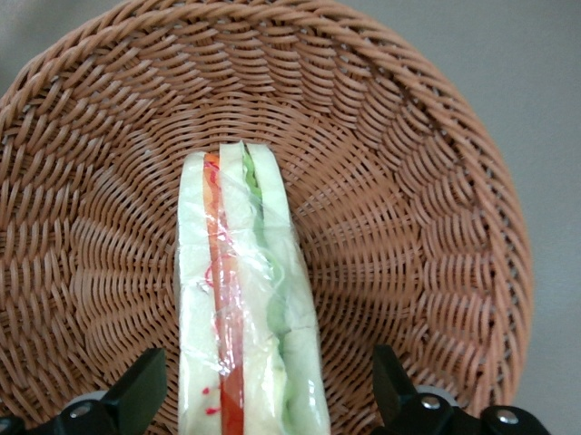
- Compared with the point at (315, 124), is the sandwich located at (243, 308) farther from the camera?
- nope
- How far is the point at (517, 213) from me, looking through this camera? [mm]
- approximately 155 mm
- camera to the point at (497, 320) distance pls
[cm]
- approximately 15.7 cm
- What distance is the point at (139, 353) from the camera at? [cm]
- approximately 22.2 cm
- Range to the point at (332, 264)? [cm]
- approximately 20.9 cm
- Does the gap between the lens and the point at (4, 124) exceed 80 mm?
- yep
